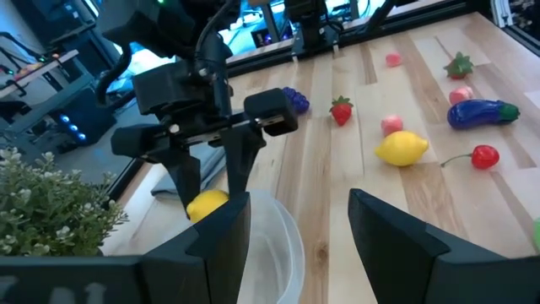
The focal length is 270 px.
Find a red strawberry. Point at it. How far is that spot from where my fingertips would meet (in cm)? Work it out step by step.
Where the fingertips would meet: pixel (298, 202), depth ≈ 11.0 cm
Red strawberry: pixel (342, 106), depth ≈ 44.9 cm
Ahead = object depth − fingertip depth = 44.9 − 11.0 = 33.9 cm
Right of the fingertips ≈ 10.4 cm
Down from the fingertips ≈ -9.7 cm
Total distance = √(ahead² + right² + down²) = √(33.9² + 10.4² + (-9.7)²) = 36.8 cm
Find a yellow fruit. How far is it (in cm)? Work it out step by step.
Position in the image: (402, 149)
Edge pixels: (387, 137), (417, 160)
Span in the image = √((417 − 387)² + (160 − 137)²) = 38 px
Real span ≈ 4.5 cm
Distance from the camera = focal length × real span / span in the image = 270 × 4.5 / 38 = 32.0 cm
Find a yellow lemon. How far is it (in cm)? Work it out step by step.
Position in the image: (208, 201)
Edge pixels: (188, 215), (223, 191)
Span in the image = √((223 − 188)² + (215 − 191)²) = 42 px
Real span ≈ 3.9 cm
Distance from the camera = focal length × real span / span in the image = 270 × 3.9 / 42 = 25.1 cm
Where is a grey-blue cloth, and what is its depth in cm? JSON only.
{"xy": [211, 155], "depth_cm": 47.9}
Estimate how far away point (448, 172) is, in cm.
32.3
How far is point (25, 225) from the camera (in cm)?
23.3
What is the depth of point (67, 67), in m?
3.346
